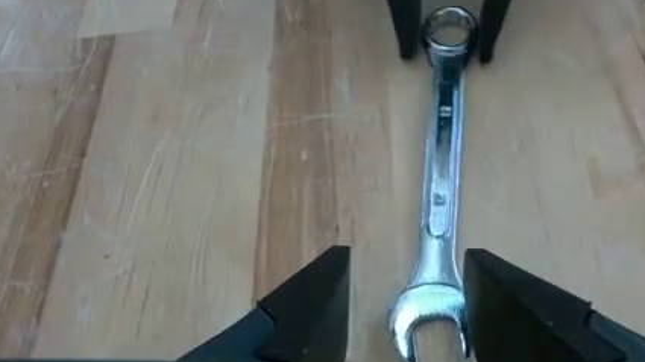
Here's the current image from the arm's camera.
Judging by depth only, is point (439, 64) nearer to the viewer than point (565, 185)? Answer: nope
Is the separation between point (88, 314) and the camera under 3 inches? Answer: nope
Would you say point (245, 112) is behind point (8, 91), depth-wise, from the camera's view? Answer: nope
What's the depth to point (519, 97) (inches)? Tell me briefly. Answer: 6.4 inches, roughly.
